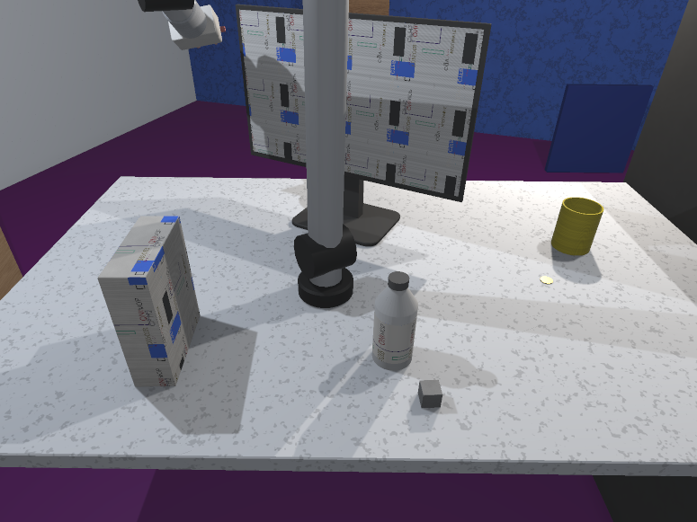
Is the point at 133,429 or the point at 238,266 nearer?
the point at 133,429

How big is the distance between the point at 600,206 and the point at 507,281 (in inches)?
10.59

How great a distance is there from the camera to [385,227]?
1.09 meters

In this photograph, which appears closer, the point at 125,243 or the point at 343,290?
the point at 125,243

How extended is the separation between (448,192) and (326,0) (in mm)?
477

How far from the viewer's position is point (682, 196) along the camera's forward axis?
1109mm

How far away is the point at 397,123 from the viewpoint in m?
0.94

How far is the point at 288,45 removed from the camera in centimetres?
97.3

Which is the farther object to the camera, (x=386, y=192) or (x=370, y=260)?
(x=386, y=192)

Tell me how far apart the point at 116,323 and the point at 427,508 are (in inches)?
44.54

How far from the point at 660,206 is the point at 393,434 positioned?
963mm

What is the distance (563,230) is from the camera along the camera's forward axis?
1007 millimetres

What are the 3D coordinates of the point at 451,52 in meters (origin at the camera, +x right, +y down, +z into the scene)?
(0.180, -0.363, 0.833)

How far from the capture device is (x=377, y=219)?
1.12m

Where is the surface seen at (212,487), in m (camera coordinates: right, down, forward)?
(-0.410, 0.684, 1.441)

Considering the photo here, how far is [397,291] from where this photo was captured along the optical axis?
0.68 m

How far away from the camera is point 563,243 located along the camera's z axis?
1.02 meters
